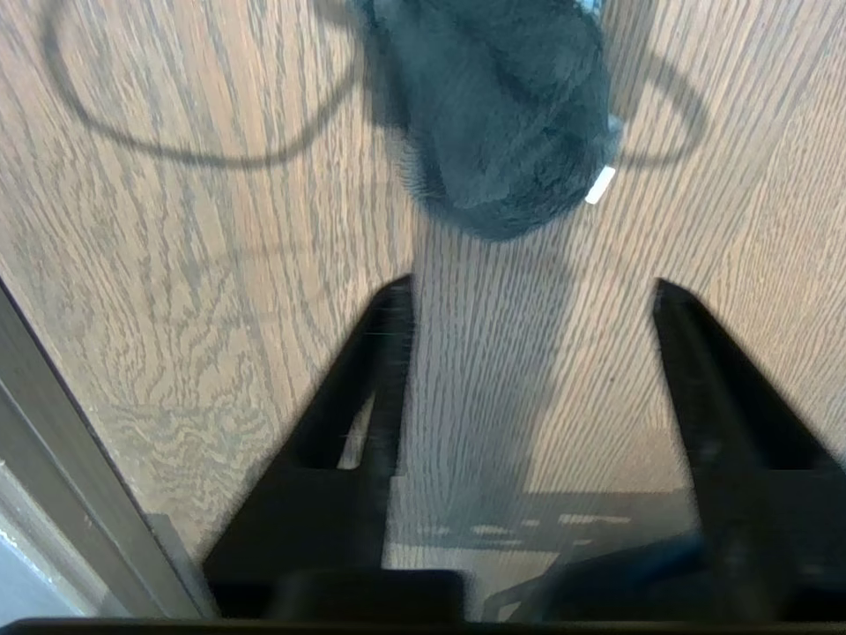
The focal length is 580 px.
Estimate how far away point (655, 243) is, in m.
0.297
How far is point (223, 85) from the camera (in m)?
0.229
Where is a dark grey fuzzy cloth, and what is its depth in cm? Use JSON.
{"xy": [487, 85], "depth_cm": 19.0}
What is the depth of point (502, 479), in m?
0.453
